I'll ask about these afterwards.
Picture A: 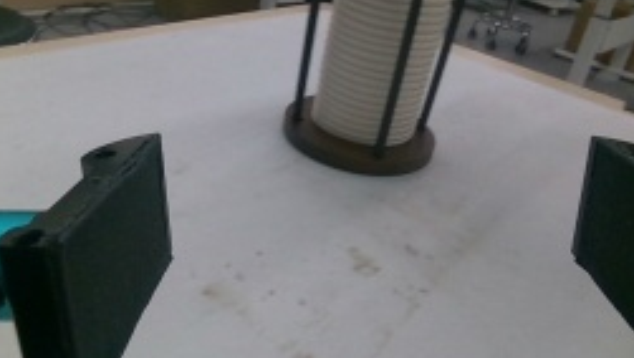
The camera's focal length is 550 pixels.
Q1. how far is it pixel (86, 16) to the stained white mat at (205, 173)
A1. 105.5 inches

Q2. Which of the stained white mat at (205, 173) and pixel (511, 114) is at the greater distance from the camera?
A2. pixel (511, 114)

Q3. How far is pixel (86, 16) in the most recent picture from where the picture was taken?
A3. 104.5 inches

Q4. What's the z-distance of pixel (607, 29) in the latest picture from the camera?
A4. 103.4 inches

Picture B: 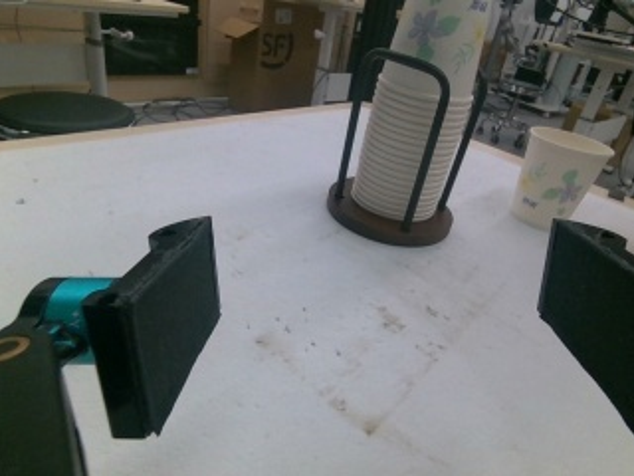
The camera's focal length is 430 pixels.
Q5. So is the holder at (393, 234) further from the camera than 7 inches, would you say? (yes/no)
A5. yes

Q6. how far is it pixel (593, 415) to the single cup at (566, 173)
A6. 8.8 inches

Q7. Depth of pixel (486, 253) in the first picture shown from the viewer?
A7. 11.7 inches

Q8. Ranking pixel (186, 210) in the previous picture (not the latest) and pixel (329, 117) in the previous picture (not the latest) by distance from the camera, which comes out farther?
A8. pixel (329, 117) in the previous picture (not the latest)

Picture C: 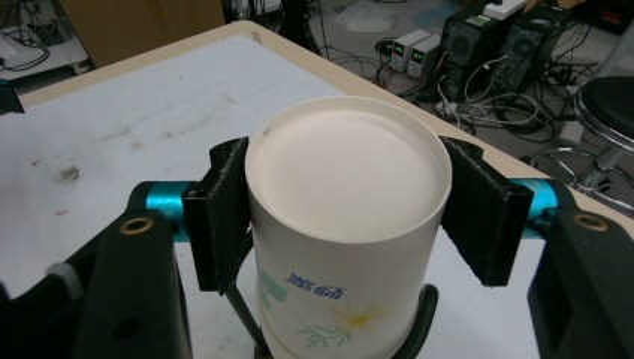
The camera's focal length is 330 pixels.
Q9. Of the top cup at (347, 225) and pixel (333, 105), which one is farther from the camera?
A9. pixel (333, 105)

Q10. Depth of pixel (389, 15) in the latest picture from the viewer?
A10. 95.4 inches

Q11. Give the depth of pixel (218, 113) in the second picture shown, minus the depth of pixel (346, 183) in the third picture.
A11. 104.0 inches

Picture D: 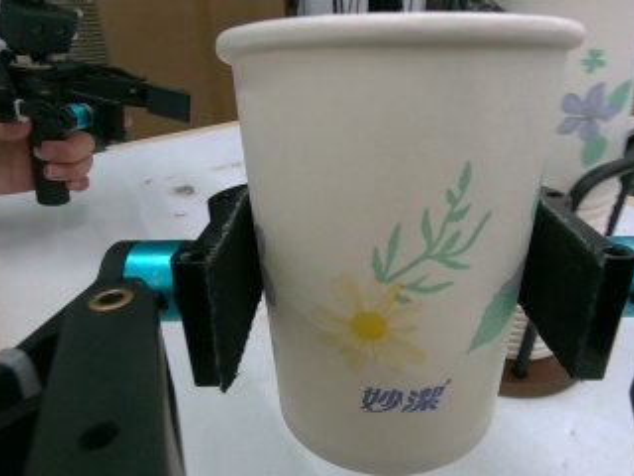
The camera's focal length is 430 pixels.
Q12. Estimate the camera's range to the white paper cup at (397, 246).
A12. 2.7 inches

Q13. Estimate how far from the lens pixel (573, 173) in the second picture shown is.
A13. 14.2 inches

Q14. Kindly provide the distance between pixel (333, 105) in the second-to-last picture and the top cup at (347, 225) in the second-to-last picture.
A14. 1.8 inches

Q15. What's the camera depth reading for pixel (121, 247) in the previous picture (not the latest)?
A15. 2.5 inches

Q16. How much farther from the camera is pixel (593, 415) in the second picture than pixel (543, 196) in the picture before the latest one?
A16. 5.1 inches

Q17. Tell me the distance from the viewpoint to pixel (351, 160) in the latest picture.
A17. 2.6 inches

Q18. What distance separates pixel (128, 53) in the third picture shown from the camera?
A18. 67.7 inches

